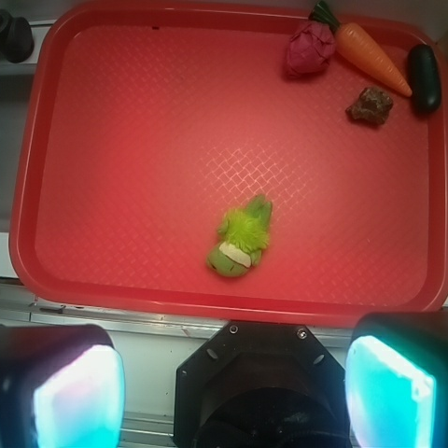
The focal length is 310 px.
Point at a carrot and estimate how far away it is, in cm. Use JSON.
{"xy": [370, 54], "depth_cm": 28.9}
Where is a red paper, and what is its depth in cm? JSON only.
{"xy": [307, 50], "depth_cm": 27.2}
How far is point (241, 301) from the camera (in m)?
0.283
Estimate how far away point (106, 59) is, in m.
0.314
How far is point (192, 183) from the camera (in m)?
0.298
